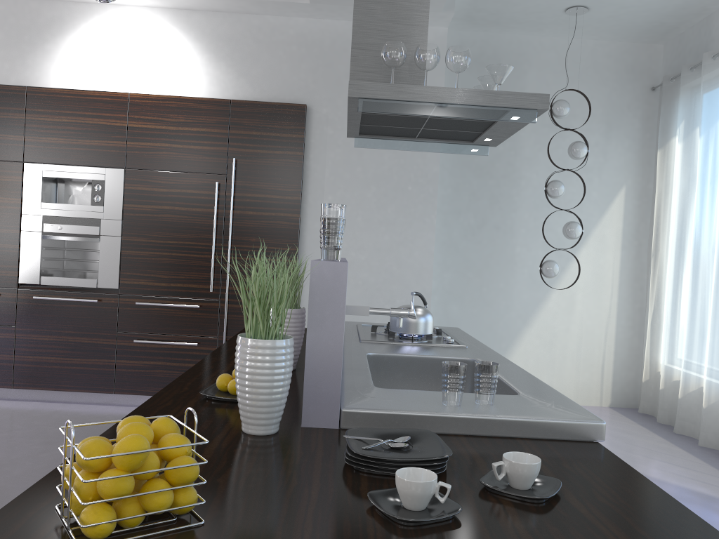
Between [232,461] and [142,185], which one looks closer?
[232,461]

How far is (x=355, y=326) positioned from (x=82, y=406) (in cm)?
265

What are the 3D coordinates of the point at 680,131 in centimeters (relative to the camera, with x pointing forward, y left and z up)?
(535, -275, 119)

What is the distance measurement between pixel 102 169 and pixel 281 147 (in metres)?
1.43

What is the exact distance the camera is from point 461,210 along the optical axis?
19.5ft

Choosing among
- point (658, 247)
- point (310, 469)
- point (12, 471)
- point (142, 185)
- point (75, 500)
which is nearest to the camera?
point (75, 500)

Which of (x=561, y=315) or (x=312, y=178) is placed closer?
(x=312, y=178)

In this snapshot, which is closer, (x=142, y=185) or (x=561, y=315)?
(x=142, y=185)

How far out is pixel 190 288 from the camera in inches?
196

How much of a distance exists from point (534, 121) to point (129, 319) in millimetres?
3551

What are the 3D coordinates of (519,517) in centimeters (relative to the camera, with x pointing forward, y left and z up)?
(115, -30, -46)

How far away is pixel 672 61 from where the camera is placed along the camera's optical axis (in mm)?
5769

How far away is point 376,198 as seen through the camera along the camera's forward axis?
5.05 meters

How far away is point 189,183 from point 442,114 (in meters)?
2.74

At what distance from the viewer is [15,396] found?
5003 millimetres

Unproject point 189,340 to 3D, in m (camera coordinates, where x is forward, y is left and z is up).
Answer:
(4.98, 1.36, -0.56)

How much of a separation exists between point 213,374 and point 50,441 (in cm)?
241

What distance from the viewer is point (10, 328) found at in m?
4.94

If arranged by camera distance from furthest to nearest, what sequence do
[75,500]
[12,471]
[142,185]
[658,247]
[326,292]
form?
[658,247]
[142,185]
[12,471]
[326,292]
[75,500]

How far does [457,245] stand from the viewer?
5.94 metres

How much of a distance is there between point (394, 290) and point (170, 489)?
4112 millimetres

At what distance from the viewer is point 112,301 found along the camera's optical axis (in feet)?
16.3

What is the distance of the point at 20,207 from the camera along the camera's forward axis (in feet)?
16.1
